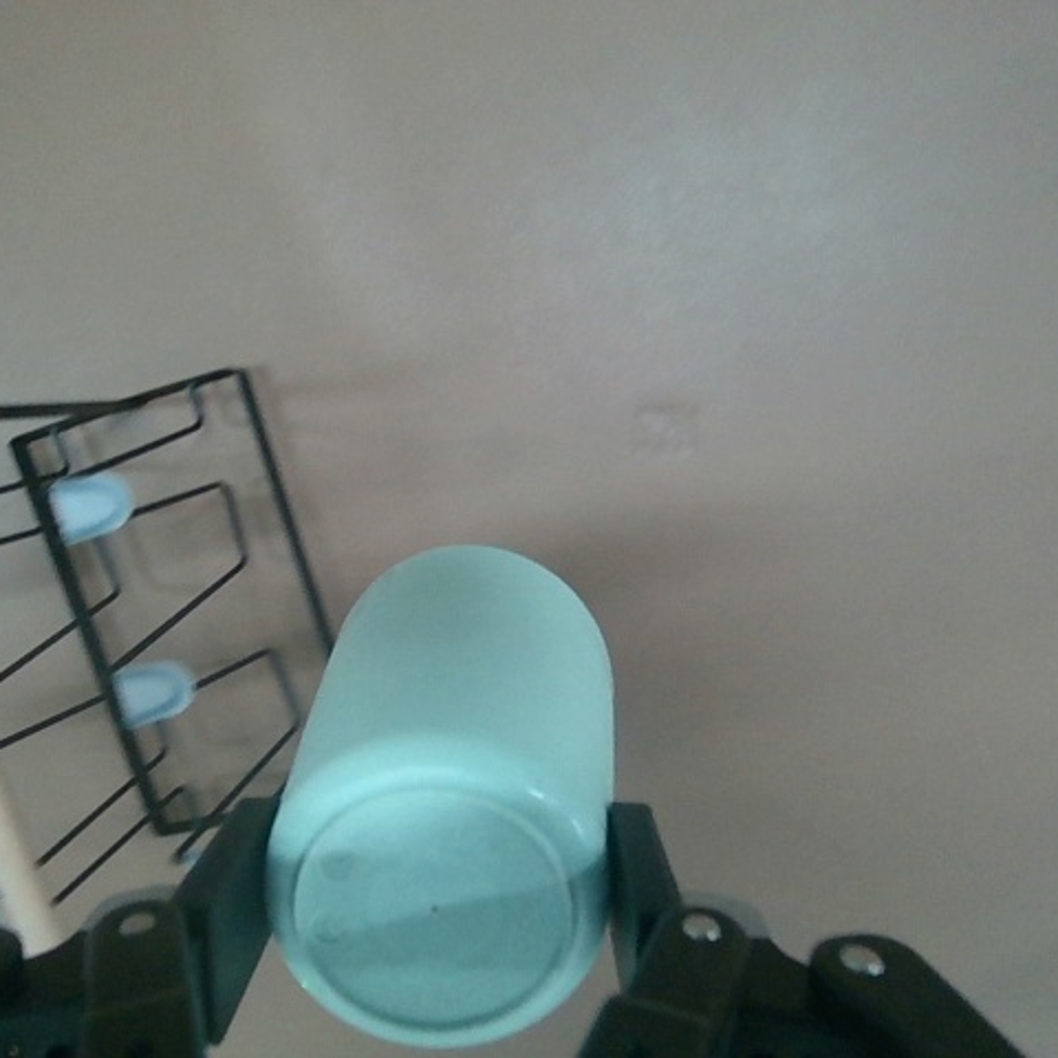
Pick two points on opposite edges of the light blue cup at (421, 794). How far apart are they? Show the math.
Physical span: about 5.1 cm
Edge pixels: (286, 787), (608, 804)
Span in the image = sqrt((608 - 286)^2 + (804 - 787)^2) = 322 px
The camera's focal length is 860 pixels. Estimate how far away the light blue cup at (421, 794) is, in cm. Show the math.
Distance from the camera = focal length * physical span / span in the image = 860 * 5.1 / 322 = 13.6 cm
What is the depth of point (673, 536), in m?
0.408
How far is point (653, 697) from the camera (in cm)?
42.4
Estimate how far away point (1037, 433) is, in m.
0.380
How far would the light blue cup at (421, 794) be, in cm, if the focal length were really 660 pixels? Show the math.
Distance from the camera = focal length * physical span / span in the image = 660 * 5.1 / 322 = 10.5 cm
